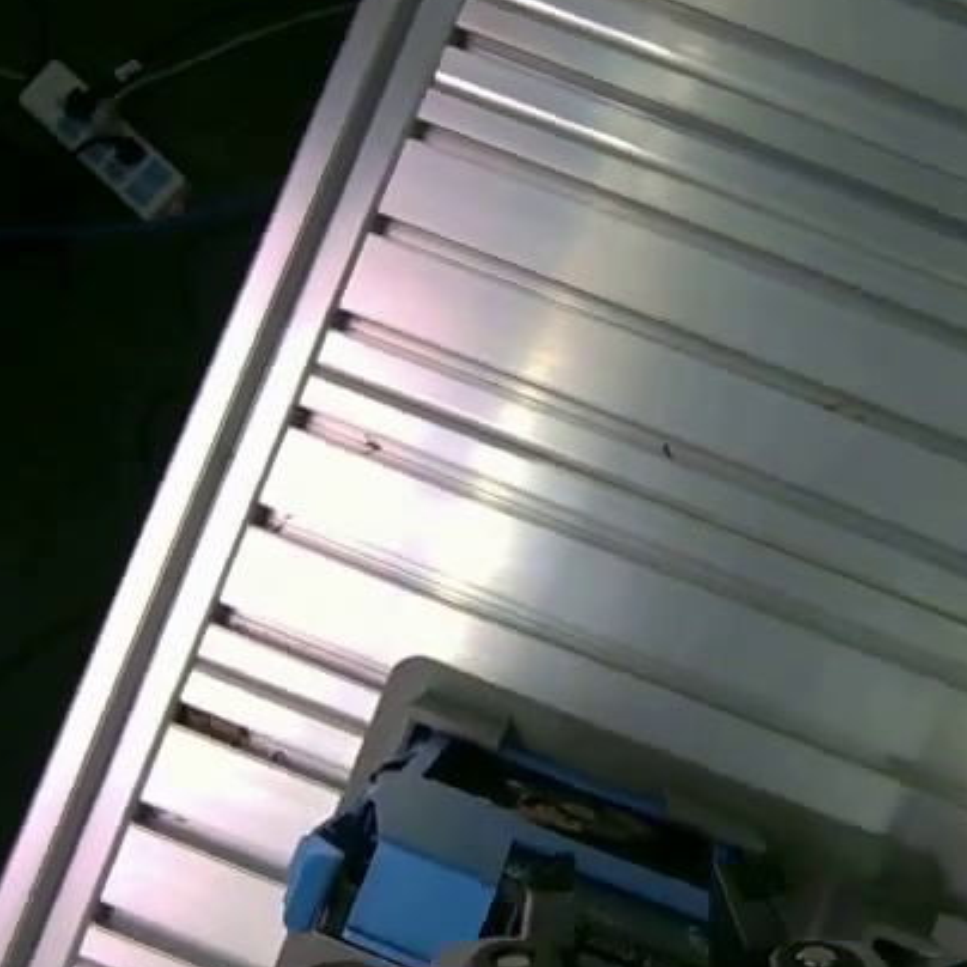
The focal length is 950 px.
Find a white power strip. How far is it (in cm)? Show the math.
Location: (149, 183)
Endpoints: (36, 79), (178, 211)
Size in pixels = √((178 - 36)² + (211 - 79)²) = 194 px
Physical size ≈ 24.5 cm
Distance = focal length · physical size / size in pixels = 950 · 24.5 / 194 = 120.0 cm
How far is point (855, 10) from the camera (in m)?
0.366
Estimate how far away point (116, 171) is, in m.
1.176
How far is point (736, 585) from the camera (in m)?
0.357
